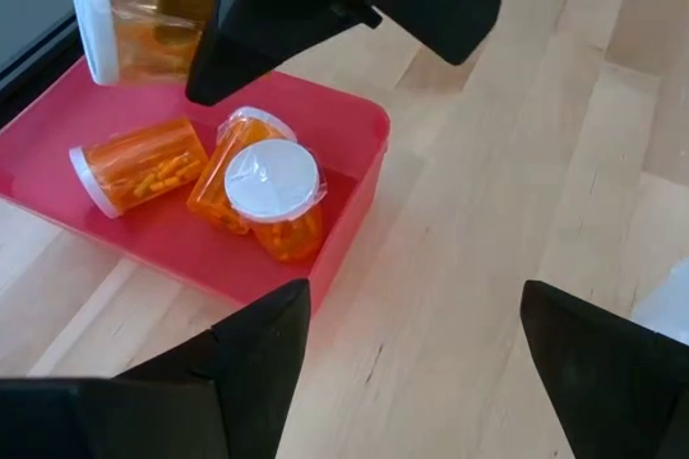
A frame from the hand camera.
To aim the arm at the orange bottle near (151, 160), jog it 6 inches left and 1 inch up.
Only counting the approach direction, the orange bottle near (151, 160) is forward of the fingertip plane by 6 inches.
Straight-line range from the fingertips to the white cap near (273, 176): 5 inches.
